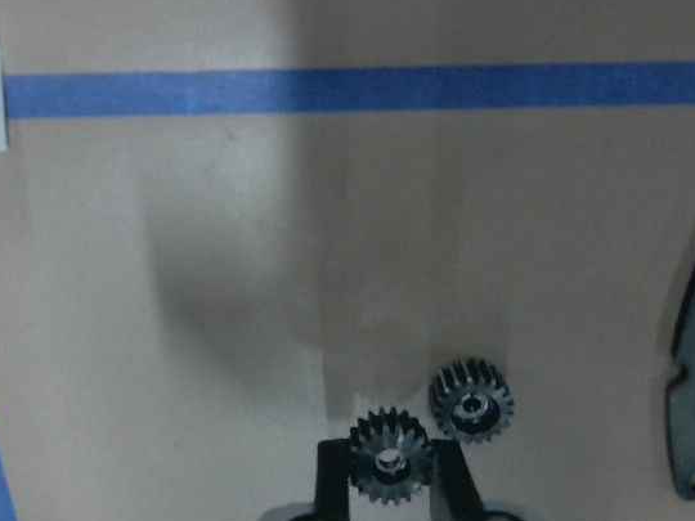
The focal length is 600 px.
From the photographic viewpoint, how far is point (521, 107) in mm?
144

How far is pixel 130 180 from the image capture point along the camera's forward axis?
0.147 m

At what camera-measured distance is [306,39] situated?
0.451 feet

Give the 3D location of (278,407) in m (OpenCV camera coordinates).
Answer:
(-0.020, 0.042, 0.170)

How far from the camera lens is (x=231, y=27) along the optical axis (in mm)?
136

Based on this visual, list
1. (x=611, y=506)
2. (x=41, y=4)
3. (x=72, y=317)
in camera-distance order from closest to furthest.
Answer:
1. (x=41, y=4)
2. (x=72, y=317)
3. (x=611, y=506)

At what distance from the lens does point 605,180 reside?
0.151 m

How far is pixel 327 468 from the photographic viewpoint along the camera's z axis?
14.0cm

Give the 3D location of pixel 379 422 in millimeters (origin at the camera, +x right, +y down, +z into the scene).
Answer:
(8, 42, 155)

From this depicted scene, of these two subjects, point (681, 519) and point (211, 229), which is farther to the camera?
point (681, 519)

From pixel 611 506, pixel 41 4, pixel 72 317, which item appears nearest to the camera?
pixel 41 4

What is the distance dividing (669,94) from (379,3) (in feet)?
0.240

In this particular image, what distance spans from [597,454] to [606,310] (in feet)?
0.156

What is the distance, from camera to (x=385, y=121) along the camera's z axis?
14.4cm

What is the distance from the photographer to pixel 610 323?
0.538ft

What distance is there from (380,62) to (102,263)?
3.41 inches

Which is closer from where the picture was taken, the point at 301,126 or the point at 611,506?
the point at 301,126

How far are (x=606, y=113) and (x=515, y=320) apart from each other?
5.8cm

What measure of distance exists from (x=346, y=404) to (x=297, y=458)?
0.024 metres

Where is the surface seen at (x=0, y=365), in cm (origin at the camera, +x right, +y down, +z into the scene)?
(-9.6, 2.9, 16.4)

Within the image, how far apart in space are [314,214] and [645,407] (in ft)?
0.365

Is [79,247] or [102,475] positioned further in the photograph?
[102,475]

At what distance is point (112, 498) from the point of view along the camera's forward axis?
18.0 centimetres
